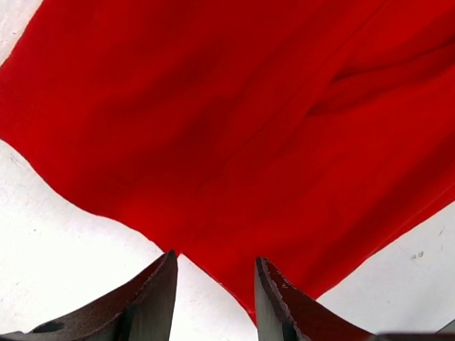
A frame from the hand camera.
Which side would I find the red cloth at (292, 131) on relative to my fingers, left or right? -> Right
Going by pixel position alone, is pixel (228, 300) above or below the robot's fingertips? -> Below
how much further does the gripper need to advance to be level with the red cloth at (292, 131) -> 7.2 centimetres
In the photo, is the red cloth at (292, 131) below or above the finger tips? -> Above
